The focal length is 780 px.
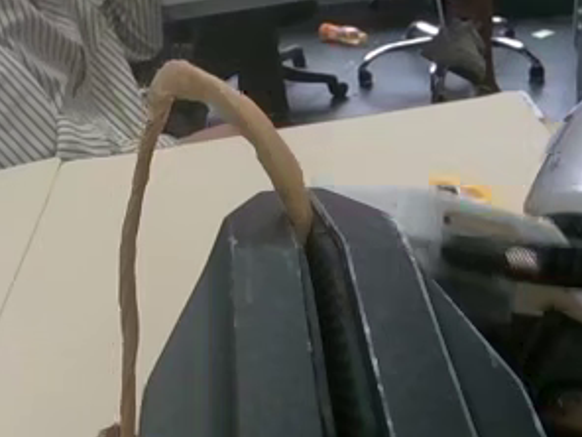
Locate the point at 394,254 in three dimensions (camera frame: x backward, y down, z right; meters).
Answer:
(-0.078, 0.004, 0.010)

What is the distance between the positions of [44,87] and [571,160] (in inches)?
30.78

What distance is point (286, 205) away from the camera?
8.7 centimetres

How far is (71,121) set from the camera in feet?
3.086

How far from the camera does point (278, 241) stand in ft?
0.262

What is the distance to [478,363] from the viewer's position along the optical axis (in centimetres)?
7.0

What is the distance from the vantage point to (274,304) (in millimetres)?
71

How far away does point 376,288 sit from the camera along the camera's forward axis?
0.241 feet

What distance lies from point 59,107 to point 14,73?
0.084 metres

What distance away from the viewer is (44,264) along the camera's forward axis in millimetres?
599

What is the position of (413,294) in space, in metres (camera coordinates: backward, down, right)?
(-0.074, 0.007, 0.011)

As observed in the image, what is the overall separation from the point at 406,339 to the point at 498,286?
5.57 inches

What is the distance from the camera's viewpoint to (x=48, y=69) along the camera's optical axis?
3.036 feet

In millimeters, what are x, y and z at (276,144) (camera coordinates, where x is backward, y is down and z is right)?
(-90, -9, -2)

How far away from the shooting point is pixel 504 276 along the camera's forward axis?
7.95 inches
